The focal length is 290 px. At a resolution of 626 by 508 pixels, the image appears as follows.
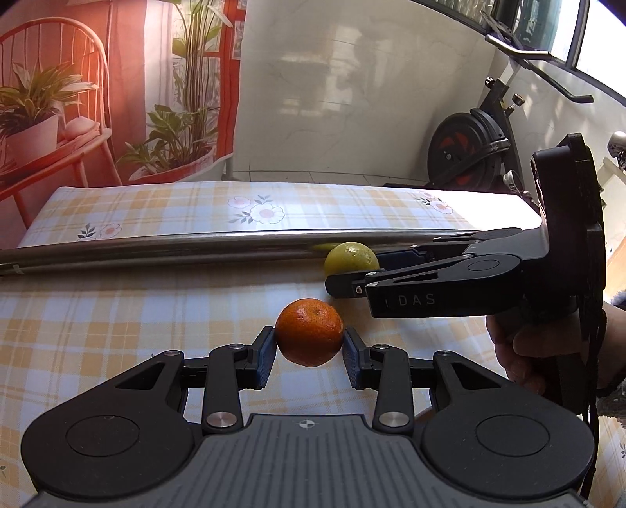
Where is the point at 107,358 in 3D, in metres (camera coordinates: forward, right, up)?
(0.173, -0.150, -0.070)

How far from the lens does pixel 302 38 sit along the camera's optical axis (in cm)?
94.1

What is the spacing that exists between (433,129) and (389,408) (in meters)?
1.633

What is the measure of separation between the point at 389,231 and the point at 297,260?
3.87 inches

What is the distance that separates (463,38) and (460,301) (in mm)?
1589

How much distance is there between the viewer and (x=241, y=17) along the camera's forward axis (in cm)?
69.2

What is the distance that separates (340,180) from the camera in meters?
1.432

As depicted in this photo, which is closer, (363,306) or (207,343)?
(207,343)

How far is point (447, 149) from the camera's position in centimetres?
120.4

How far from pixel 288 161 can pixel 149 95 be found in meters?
0.815

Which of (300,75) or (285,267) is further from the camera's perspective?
(300,75)

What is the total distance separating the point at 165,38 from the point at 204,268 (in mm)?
734

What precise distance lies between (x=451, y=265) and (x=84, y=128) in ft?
2.575

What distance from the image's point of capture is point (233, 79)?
83.6cm

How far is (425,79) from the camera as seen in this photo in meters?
1.151

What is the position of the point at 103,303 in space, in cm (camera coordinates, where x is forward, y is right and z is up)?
(20.4, -17.5, -3.3)

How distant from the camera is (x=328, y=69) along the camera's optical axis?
1.067m

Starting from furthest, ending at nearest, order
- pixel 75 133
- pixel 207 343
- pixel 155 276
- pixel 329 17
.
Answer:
pixel 329 17 → pixel 75 133 → pixel 155 276 → pixel 207 343

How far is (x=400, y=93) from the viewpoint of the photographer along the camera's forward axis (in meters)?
1.197

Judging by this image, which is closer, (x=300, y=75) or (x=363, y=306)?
(x=363, y=306)

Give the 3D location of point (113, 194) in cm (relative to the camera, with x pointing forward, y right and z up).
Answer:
(32.3, -26.1, 9.5)

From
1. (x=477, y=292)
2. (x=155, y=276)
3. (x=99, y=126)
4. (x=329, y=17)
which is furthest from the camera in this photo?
(x=329, y=17)

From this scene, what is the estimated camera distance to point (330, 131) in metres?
1.293
